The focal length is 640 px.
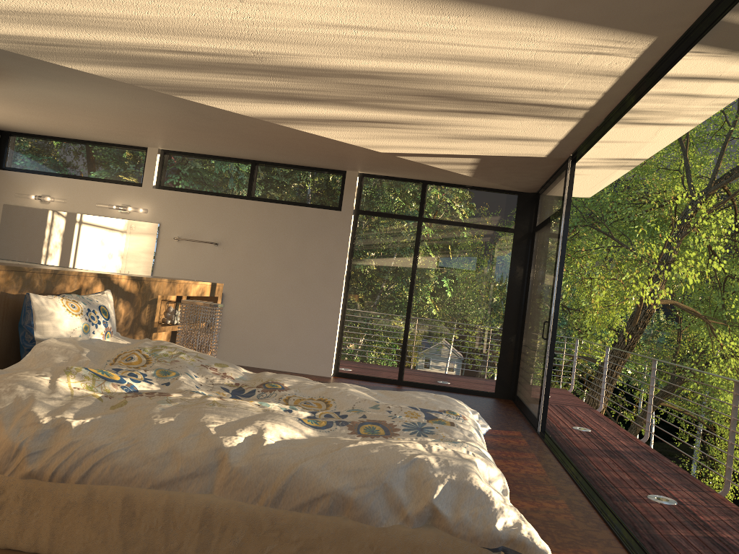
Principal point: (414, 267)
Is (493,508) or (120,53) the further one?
(120,53)

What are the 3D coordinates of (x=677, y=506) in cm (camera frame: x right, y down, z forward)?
(158, 144, 382)

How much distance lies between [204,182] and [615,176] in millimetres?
4827

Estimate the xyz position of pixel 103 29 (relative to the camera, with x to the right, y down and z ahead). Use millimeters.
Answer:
(-1383, -1062, 2842)

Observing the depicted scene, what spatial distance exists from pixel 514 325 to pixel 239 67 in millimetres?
5057

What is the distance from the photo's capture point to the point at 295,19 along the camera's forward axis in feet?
9.18

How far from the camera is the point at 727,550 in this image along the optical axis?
10.4 ft

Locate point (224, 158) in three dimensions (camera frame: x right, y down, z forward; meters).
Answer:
(-2.32, -1.34, 7.81)

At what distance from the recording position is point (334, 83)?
364 centimetres

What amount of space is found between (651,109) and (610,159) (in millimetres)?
1603

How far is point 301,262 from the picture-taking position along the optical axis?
7.63 metres

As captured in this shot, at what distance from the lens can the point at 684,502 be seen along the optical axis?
3941 millimetres

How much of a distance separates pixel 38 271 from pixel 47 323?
0.31 meters

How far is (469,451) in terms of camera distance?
206cm

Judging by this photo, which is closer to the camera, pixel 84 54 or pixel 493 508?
pixel 493 508

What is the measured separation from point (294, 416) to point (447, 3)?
1.79 metres

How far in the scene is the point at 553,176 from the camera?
651 centimetres

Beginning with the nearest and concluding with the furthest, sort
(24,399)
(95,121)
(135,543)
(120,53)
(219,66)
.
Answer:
(135,543) < (24,399) < (120,53) < (219,66) < (95,121)

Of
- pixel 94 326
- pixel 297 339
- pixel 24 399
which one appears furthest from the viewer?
pixel 297 339

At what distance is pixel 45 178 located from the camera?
307 inches

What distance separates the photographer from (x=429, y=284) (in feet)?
25.2

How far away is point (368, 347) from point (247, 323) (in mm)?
1474

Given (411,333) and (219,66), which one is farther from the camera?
(411,333)
